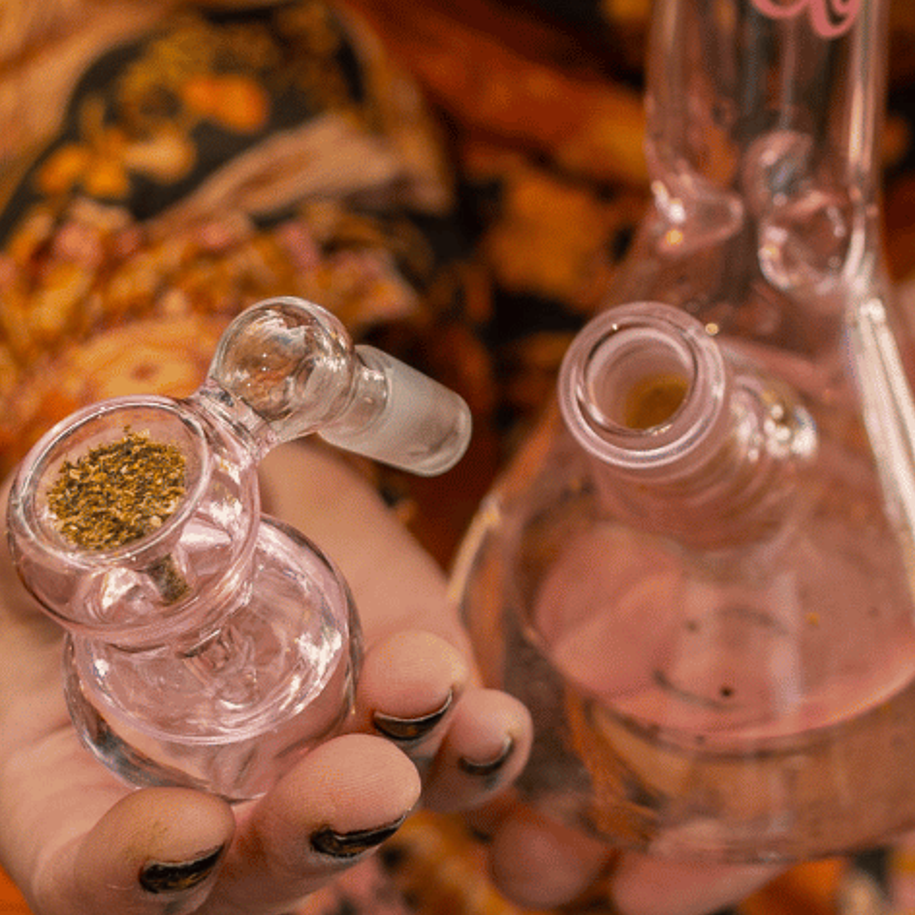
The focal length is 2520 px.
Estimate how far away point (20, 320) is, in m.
0.568
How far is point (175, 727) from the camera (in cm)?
44.8
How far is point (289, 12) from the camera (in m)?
0.656
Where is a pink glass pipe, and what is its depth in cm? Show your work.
Position in the image: (216, 567)
Opposite edges: (125, 776), (332, 316)
Size in the image = √((332 − 125)² + (776 − 316)²) = 504 px
Actual size ≈ 8.8 cm
Depth = focal length × actual size / size in the image = 2520 × 8.8 / 504 = 44.0 cm
